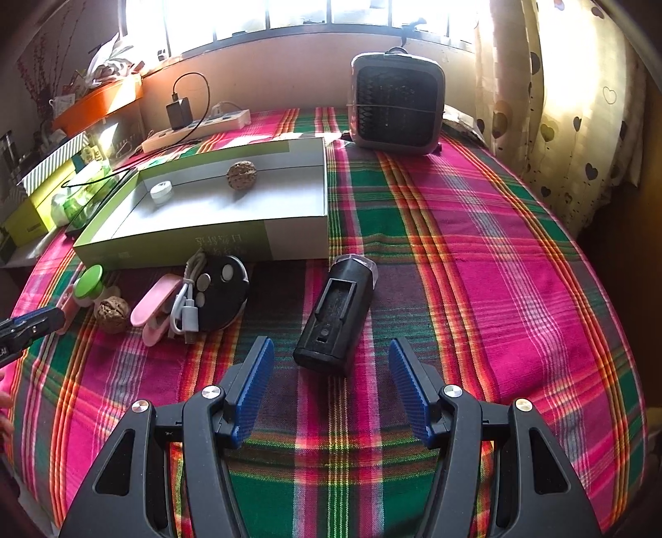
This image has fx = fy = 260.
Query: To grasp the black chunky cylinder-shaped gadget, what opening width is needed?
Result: 2.6 cm
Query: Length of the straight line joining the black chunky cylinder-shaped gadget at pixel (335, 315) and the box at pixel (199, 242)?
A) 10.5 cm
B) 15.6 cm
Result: A)
